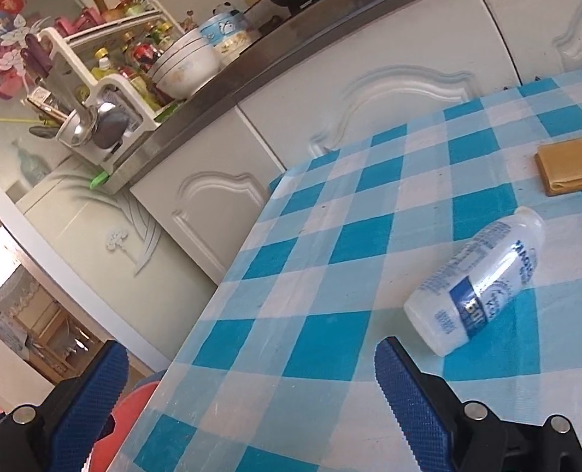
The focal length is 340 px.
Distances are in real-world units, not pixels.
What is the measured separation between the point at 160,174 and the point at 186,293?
1.271ft

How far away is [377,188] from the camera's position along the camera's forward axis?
35.6 cm

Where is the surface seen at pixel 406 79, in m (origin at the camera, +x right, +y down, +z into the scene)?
(0.163, -0.214, 0.408)

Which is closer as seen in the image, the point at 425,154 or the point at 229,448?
the point at 229,448

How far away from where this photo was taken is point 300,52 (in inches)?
16.47

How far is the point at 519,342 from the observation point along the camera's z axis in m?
0.144

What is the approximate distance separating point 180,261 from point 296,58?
2.242ft

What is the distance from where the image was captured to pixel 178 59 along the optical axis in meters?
0.505

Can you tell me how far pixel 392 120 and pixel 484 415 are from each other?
17.80 inches

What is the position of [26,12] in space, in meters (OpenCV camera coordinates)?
(-0.803, -0.740, 0.633)

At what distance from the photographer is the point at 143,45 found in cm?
65.3

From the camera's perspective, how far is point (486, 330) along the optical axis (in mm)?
163

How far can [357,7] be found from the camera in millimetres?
341

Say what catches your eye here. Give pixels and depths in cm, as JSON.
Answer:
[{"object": "bottle", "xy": [477, 290], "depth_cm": 14.8}]

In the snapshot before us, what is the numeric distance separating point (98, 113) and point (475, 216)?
2.108 feet

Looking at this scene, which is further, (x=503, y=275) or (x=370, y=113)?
(x=370, y=113)

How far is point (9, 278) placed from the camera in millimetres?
1827

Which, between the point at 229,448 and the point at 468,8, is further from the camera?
the point at 468,8
